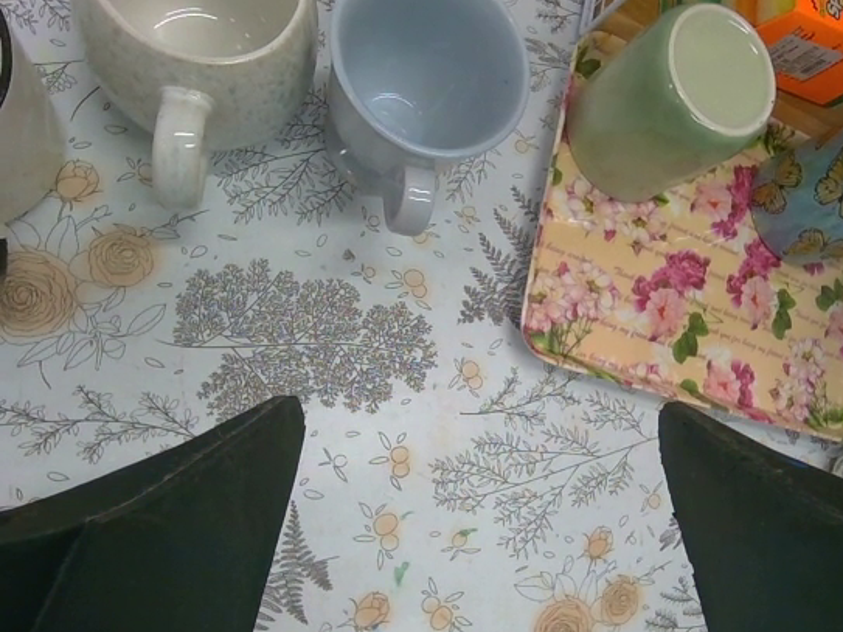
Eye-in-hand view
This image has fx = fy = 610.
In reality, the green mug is 7.8cm wide.
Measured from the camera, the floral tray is 39.3cm away.
